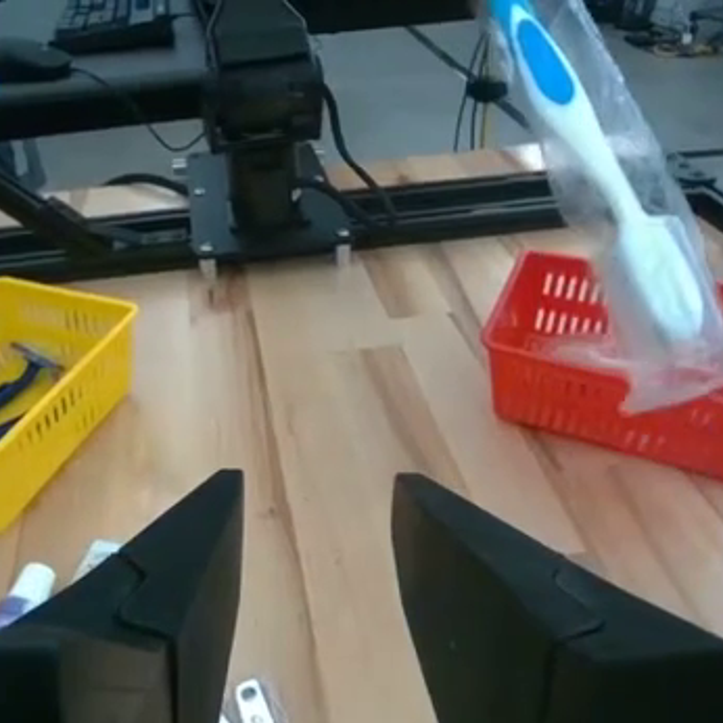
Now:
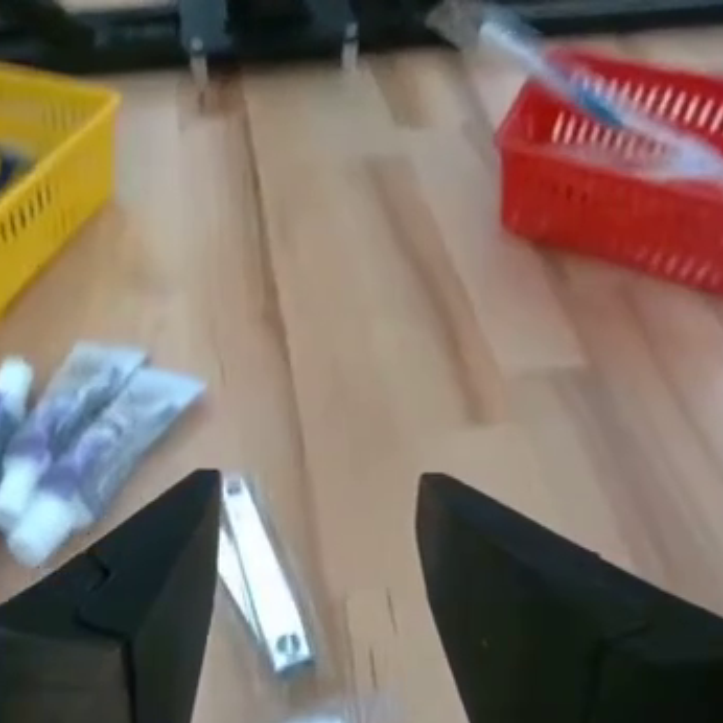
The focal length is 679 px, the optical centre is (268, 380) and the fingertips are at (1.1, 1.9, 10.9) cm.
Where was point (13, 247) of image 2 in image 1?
[38, 450]
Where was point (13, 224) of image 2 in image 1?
[39, 431]
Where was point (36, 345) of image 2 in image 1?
[56, 545]
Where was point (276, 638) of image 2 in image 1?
out of view
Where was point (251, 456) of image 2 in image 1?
[265, 659]
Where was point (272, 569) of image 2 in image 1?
out of view
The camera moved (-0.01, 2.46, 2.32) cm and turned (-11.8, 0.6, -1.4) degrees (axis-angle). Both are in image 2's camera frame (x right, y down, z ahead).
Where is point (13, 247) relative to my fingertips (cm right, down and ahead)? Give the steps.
In image 1: (38, 450)
Lens distortion: small
With the camera's turn undone = (38, 450) rotated by (11.8, -0.6, 1.4) degrees = (30, 304)
Shift in y = 304 - 247 = 57 px
Pixels from centre = 304 - 380 = -76 px
Depth = (focal length * move down - pixels from centre * move ahead) / shift = (679 * 2.46 - (-76) * 2.32) / 57 = (1670.34 - (-176.32)) / 57 = 1846.66 / 57 = 32.4 cm
Right of the camera = (x - centre x) * depth / focal length = (13 - 268) * 32.4 / 679 = -12.2 cm
Down from the camera = (y - centre y) * depth / focal length = (247 - 380) * 32.4 / 679 = -6.3 cm
From the fingertips = (right, down, depth) - fingertips = (-12.2, -6.3, 32.4) - (1.1, 1.9, 10.9) = (-13.3, -8.2, 21.5) cm
Between the fingers? no
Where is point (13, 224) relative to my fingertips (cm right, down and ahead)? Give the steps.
In image 1: (39, 431)
Lens distortion: small
With the camera's turn undone = (39, 431) rotated by (11.8, -0.6, 1.4) degrees = (30, 285)
Shift in y = 285 - 224 = 61 px
Pixels from centre = 285 - 380 = -95 px
Depth = (focal length * move down - pixels from centre * move ahead) / shift = (679 * 2.46 - (-95) * 2.32) / 61 = (1670.34 - (-220.4)) / 61 = 1890.74 / 61 = 31.0 cm
Right of the camera = (x - centre x) * depth / focal length = (13 - 268) * 31.0 / 679 = -11.6 cm
Down from the camera = (y - centre y) * depth / focal length = (224 - 380) * 31.0 / 679 = -7.1 cm
From the fingertips = (right, down, depth) - fingertips = (-11.6, -7.1, 31.0) - (1.1, 1.9, 10.9) = (-12.7, -9.0, 20.1) cm
Between the fingers? no
